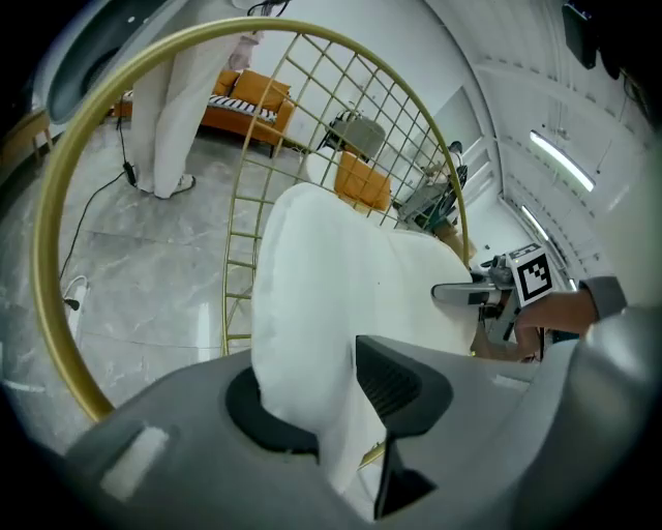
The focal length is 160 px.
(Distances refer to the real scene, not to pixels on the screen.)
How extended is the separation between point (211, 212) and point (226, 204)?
10.6 cm

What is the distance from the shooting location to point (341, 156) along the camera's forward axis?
1.111 meters

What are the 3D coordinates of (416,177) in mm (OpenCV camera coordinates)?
(1242, -1273, 2023)

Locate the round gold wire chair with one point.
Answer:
[47,233]

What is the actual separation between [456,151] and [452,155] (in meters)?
0.203

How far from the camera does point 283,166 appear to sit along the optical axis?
1.331 meters

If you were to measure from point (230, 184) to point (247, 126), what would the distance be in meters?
0.629

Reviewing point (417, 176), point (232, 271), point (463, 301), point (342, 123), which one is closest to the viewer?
point (463, 301)

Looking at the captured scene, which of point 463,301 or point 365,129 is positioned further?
point 365,129

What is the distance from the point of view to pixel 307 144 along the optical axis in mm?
1739

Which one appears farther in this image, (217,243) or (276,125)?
(276,125)

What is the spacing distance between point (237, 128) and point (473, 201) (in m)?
5.456

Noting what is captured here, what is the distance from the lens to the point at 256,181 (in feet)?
3.256

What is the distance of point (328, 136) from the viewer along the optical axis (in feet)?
4.088

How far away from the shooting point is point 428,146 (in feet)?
6.684

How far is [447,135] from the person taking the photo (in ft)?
6.156

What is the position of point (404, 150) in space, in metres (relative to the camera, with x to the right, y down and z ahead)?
(1.134, -1.776, 2.051)

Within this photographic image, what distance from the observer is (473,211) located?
377.8 centimetres
